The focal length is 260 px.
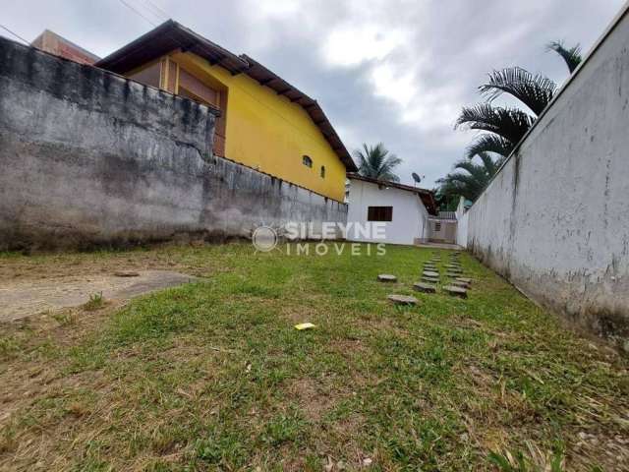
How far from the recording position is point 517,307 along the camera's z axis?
8.91 feet

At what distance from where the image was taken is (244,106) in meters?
9.20

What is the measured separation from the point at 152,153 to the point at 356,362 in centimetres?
582

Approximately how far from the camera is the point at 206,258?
5.14m

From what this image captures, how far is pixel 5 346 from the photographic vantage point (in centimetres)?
154

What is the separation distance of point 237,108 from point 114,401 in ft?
30.8

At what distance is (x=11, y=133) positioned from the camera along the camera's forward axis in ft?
12.6

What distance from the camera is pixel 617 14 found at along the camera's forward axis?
1.83 m

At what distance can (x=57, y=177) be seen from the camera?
4.23 metres

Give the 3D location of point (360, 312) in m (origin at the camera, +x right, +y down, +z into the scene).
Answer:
(0.42, 0.70, 2.42)

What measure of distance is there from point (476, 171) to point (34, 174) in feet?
56.7

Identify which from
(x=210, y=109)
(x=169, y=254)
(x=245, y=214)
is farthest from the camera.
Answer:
(x=245, y=214)

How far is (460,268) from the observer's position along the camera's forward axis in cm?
536

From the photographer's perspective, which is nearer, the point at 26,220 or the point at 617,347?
the point at 617,347

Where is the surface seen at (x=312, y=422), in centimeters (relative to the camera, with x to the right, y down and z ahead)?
(-1, 76, 108)

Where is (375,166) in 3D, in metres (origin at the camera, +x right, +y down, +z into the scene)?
(4.88, -5.51, 21.03)

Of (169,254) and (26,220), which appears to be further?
(169,254)

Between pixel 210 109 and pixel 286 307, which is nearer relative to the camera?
pixel 286 307

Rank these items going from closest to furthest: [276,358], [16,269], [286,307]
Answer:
[276,358], [286,307], [16,269]

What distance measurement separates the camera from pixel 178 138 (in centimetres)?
587

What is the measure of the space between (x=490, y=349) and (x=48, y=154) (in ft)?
20.3

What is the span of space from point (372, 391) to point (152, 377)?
1.10 metres

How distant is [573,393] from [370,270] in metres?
3.44
